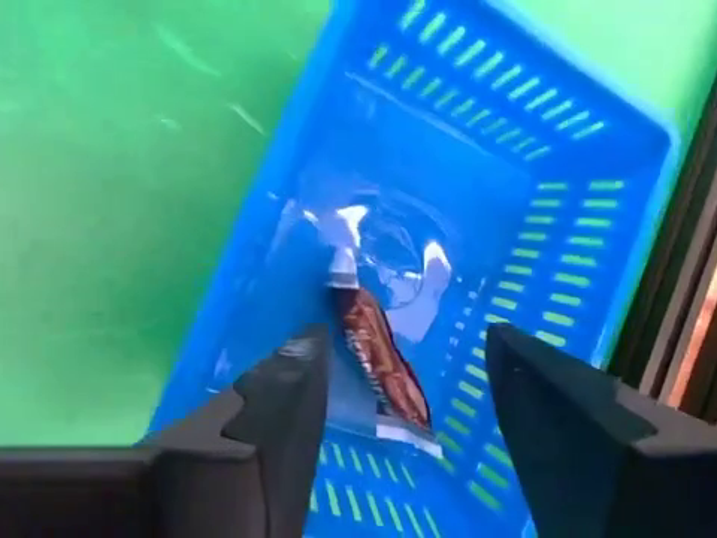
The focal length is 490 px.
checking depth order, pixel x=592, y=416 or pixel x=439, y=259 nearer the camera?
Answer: That's pixel x=592, y=416.
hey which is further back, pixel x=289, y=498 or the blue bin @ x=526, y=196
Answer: The blue bin @ x=526, y=196 is farther.
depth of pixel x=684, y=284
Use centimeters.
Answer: About 20.9 cm from the camera.
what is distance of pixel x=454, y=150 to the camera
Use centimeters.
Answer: Somewhere near 18.5 cm.
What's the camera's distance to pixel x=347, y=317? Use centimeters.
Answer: That's 16.9 cm.
